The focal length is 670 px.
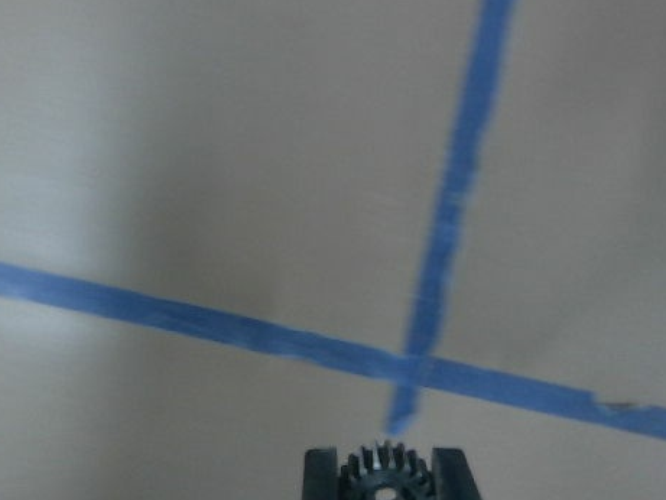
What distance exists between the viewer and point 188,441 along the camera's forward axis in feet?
0.69

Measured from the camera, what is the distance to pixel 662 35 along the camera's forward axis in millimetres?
182

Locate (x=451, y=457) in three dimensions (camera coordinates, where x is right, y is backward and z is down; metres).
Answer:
(0.025, -0.142, 0.044)

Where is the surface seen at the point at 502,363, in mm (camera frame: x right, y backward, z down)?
(51, -201, 34)

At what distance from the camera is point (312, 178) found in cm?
19.2

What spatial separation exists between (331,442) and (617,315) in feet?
0.31

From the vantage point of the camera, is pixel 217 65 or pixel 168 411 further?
pixel 168 411

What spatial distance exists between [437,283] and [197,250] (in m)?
0.07

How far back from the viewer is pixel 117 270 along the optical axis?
0.20 meters

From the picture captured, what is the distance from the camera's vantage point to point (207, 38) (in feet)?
0.61

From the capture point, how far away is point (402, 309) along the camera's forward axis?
7.83 inches

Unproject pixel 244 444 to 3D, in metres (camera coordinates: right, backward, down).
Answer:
(-0.027, -0.209, 0.061)

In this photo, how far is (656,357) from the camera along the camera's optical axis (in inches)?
7.86

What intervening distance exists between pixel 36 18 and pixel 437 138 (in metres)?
0.12

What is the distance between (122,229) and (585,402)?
0.486 ft

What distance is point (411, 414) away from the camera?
0.20 m

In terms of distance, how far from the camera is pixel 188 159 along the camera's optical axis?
0.19m

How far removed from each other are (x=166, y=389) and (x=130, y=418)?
15 mm

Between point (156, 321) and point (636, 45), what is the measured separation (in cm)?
15.7
